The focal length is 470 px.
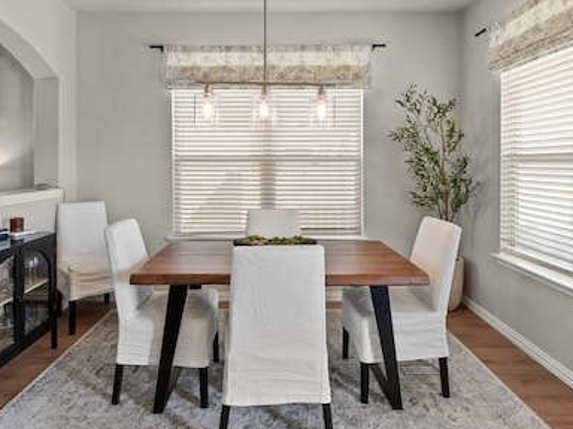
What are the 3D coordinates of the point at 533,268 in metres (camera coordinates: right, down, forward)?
(1.59, 0.35, 3.20)

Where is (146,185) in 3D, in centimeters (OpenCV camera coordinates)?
(-130, -27, 425)

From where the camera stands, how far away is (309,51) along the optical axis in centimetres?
415

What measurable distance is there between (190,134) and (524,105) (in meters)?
2.68

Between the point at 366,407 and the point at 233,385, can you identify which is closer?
the point at 233,385

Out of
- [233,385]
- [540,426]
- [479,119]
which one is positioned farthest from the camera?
[479,119]

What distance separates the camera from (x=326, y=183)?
4.36 metres

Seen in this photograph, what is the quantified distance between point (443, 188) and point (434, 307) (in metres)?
1.77

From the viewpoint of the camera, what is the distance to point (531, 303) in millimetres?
3277

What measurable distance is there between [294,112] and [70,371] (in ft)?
9.09

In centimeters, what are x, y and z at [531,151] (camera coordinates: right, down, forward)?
(165, -44, 331)

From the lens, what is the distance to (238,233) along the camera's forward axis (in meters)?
4.33

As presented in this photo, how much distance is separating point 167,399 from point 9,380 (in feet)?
3.37

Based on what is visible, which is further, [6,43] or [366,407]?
[6,43]

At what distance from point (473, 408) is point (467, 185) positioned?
6.55 feet

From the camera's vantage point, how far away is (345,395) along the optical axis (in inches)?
103

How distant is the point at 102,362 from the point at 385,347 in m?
1.79

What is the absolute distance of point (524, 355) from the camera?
3.28 metres

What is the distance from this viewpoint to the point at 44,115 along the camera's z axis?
3.79 metres

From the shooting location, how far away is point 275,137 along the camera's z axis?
14.1ft

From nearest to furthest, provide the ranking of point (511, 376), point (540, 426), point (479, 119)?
point (540, 426) < point (511, 376) < point (479, 119)

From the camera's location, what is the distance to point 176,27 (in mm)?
4141

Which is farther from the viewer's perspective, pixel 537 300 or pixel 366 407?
pixel 537 300
